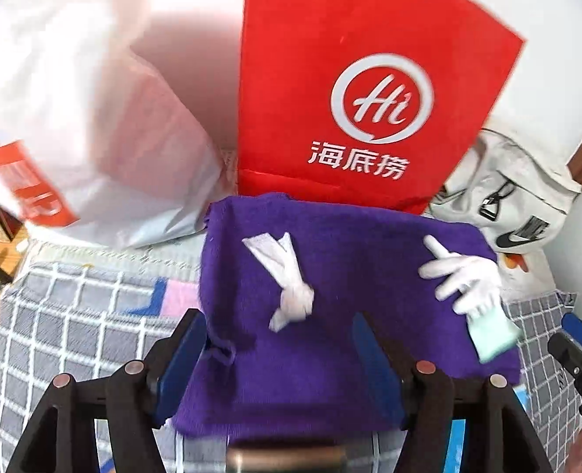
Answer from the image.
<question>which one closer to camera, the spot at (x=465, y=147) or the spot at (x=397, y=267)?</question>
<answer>the spot at (x=465, y=147)</answer>
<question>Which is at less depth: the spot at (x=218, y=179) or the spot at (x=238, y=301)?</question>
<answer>the spot at (x=238, y=301)</answer>
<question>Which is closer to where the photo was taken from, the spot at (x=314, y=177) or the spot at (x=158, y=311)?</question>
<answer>the spot at (x=158, y=311)</answer>
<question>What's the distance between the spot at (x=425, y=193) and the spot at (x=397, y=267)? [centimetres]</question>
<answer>8.9 cm</answer>
